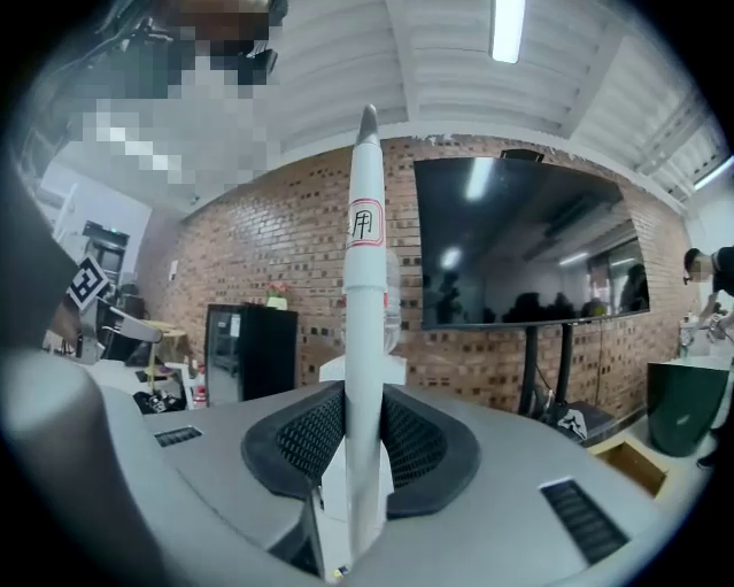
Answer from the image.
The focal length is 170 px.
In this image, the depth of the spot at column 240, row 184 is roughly 63 in.
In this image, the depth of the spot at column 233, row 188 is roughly 64 in.
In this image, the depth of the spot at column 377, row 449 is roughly 3 in.
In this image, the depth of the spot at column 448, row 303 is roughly 22 in.
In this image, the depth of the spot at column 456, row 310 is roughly 21 in.
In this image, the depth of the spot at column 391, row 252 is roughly 28 in.
